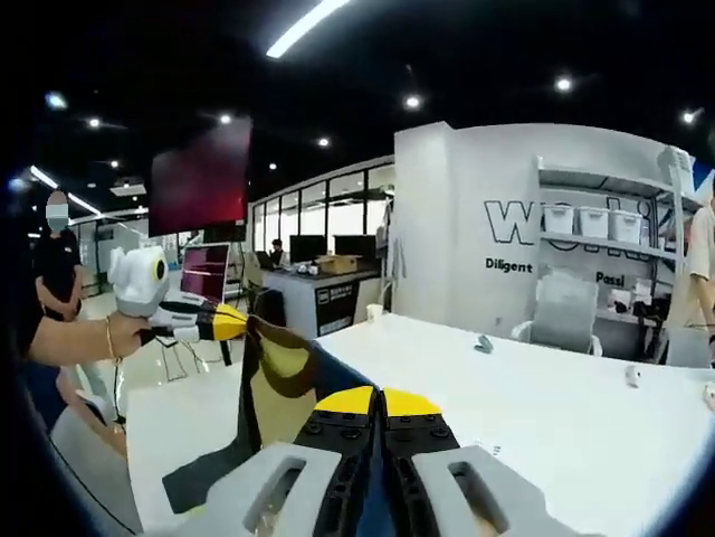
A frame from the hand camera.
Query: Checking: how far is the grey chair near (558, 314) from my camera right now in metres?
Result: 1.24 m
Query: Depth to pixel (522, 154), please. Use metres.
Result: 1.92 m
Query: Please report the distance between the lens and pixel (502, 250). Use metres.
Result: 2.27 m
Query: Pixel (425, 231) — depth in metres?
Result: 2.56 m
Query: Find the depth of pixel (441, 252). Use metres.
Result: 2.48 m
Query: how about pixel (436, 301), is it farther than 2 m from the camera
Result: yep
